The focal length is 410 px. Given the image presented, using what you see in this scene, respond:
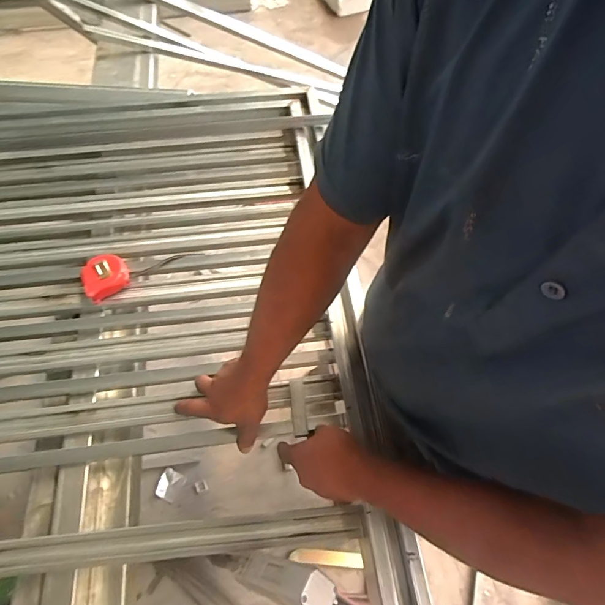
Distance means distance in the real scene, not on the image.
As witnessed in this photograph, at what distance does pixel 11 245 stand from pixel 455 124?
82.1cm

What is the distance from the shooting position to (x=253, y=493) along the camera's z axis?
49.68 inches

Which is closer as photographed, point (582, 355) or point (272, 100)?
point (582, 355)

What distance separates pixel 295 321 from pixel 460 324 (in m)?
0.205

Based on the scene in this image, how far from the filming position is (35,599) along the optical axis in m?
0.550

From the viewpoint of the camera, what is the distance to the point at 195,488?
49.89 inches

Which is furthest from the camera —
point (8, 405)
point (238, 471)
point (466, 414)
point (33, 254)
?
point (238, 471)

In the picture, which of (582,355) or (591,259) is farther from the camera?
(582,355)

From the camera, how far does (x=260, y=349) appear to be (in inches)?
18.18

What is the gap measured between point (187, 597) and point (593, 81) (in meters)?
1.410

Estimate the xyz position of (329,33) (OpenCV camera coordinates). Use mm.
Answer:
(158, -1597, 2460)

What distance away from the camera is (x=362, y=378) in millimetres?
589

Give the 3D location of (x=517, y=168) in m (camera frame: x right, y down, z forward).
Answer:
(0.102, -0.064, 0.196)

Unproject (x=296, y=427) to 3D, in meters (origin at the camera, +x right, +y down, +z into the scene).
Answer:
(-0.009, 0.175, 0.583)

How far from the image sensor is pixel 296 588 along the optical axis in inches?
15.86

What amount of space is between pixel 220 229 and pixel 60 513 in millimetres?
504

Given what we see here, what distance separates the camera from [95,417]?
1.986 feet

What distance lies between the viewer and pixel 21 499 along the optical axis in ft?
3.776

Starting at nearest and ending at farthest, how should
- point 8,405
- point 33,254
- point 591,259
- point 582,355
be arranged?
point 591,259
point 582,355
point 8,405
point 33,254

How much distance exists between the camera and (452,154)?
0.771 feet

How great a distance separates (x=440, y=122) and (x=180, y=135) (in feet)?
2.392

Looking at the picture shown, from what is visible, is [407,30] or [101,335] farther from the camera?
[101,335]

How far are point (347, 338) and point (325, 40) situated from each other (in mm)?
2406
